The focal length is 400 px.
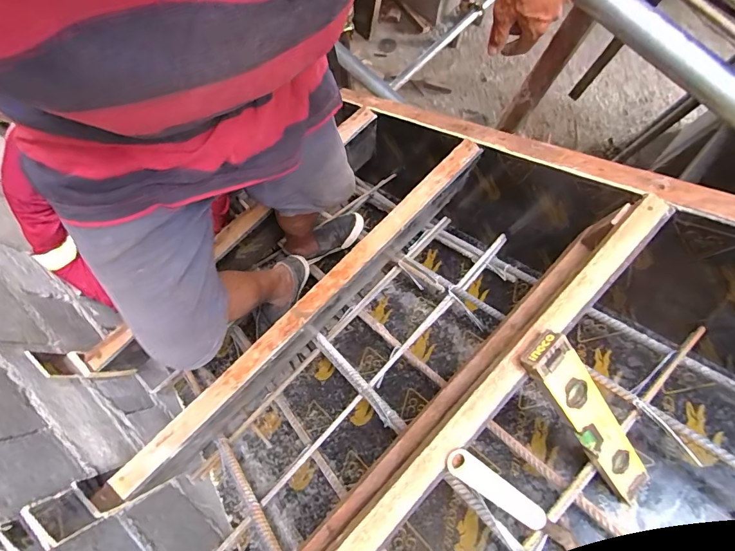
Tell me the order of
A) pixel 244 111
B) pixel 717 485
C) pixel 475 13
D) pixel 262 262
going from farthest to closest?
pixel 475 13 > pixel 262 262 > pixel 717 485 > pixel 244 111

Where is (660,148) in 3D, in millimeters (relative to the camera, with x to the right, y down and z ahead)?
(1562, -677, 2146)

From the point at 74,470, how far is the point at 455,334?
79.6cm

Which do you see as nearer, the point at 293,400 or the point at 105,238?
the point at 105,238

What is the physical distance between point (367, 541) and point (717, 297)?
0.638m

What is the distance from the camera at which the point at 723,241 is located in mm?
549

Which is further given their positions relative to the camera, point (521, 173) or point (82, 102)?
point (521, 173)

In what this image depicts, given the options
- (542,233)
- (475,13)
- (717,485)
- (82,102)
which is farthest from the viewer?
(475,13)

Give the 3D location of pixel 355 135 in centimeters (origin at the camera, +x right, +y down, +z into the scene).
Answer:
(-3.2, -37.8, 108.8)

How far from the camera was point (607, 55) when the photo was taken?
57.50 inches

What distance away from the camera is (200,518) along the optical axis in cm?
86.1

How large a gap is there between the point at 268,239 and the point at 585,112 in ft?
6.316

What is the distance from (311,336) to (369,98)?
2.197 ft

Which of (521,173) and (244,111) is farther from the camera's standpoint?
(521,173)

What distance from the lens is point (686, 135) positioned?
197.7cm

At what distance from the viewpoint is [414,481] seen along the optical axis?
0.507m

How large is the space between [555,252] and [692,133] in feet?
5.468

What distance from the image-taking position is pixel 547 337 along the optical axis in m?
0.518

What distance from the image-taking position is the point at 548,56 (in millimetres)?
759

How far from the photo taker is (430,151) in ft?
3.490

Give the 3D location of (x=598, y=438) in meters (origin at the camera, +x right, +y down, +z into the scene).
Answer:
(0.339, 0.238, 0.590)

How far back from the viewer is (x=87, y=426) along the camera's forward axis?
79.4cm

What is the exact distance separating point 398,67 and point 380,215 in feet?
4.308
